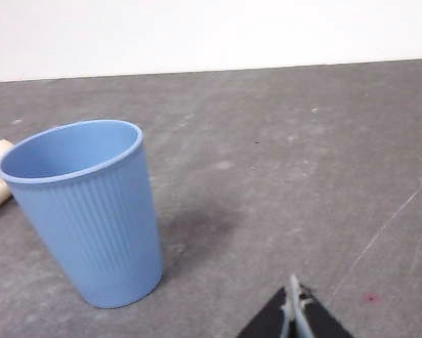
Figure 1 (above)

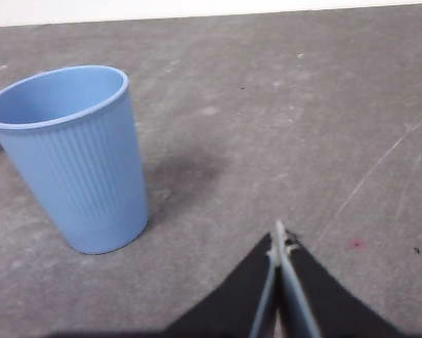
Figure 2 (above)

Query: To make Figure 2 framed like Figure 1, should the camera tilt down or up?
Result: Up
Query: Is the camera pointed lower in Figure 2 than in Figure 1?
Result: Yes
